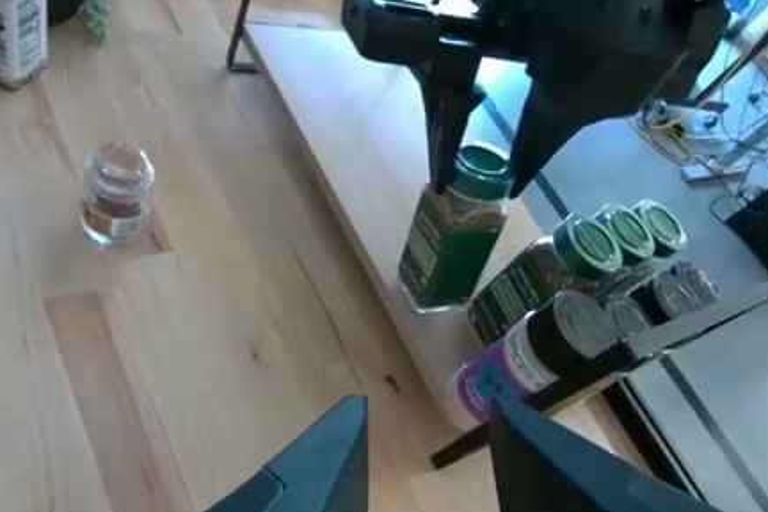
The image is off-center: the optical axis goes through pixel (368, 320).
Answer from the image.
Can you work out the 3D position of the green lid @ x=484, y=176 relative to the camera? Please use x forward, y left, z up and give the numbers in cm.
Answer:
[32.0, -5.9, 8.0]
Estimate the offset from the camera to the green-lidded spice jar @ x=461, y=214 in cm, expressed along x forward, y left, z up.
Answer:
[33.3, -4.8, 6.1]
